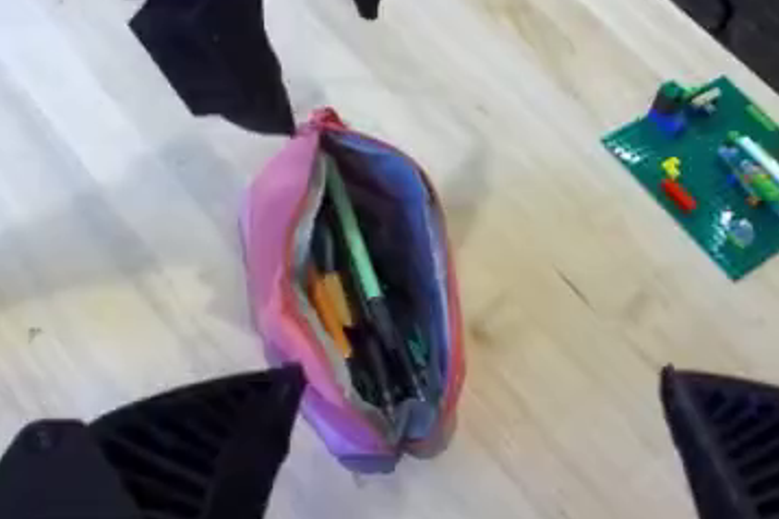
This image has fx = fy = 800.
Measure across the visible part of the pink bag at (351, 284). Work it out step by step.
Actual size ~ 22.5 cm
Edge pixels: (319, 112), (387, 470)
Apparent size = sqrt((387 - 319)**2 + (470 - 112)**2) = 364 px
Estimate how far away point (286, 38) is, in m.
0.647
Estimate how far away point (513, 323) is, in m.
0.558
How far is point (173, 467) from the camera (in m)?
0.140
